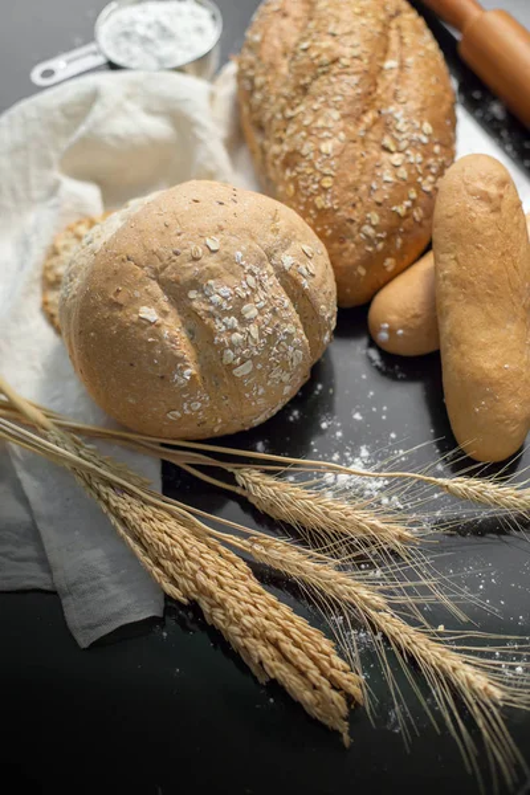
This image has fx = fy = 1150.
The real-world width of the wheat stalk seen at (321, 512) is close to 1.6 centimeters.
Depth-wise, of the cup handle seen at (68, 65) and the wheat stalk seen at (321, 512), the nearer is the wheat stalk.
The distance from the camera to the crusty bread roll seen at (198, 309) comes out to 51.6 centimeters.
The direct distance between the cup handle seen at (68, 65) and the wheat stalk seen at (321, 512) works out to 38.4 centimeters.
